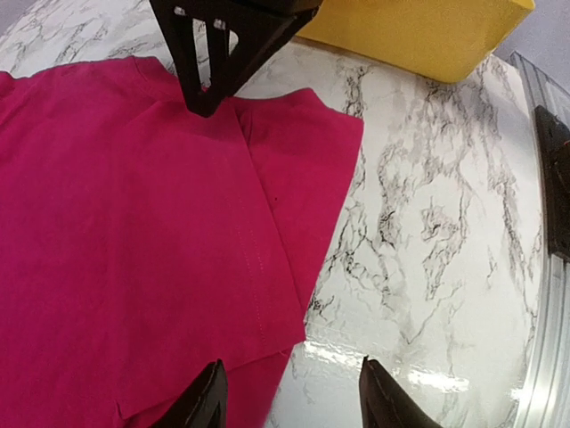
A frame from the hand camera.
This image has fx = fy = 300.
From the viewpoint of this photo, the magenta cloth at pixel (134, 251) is 0.166 meters away.
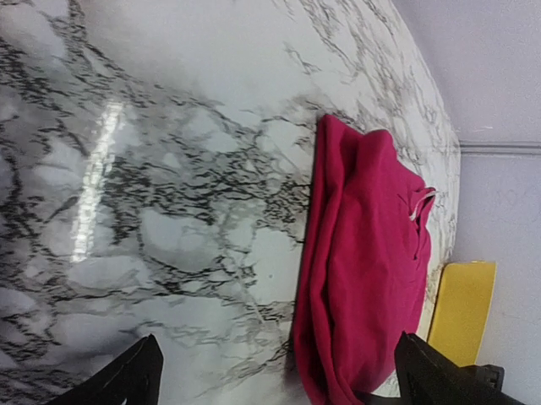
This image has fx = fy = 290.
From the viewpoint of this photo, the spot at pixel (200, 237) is 0.120 meters away.
